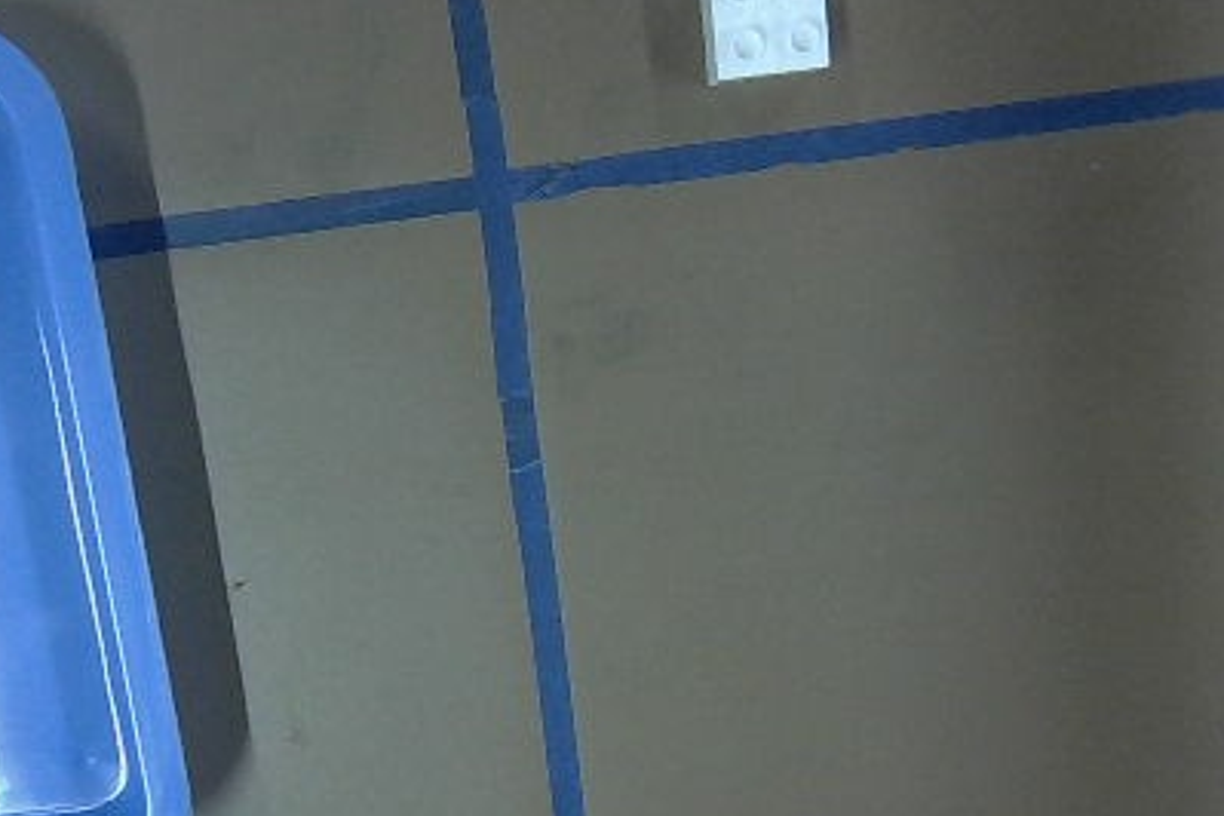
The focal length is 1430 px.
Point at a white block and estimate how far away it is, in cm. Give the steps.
Pixel: (765, 29)
Opposite edges: (702, 22), (828, 12)
Apparent size = sqrt((828 - 702)^2 + (22 - 12)^2) = 126 px
Real size: about 3.5 cm
Distance from the camera = focal length * real size / apparent size = 1430 * 3.5 / 126 = 39.7 cm
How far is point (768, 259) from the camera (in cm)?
42.6
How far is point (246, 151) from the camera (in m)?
0.417
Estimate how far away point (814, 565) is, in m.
0.445
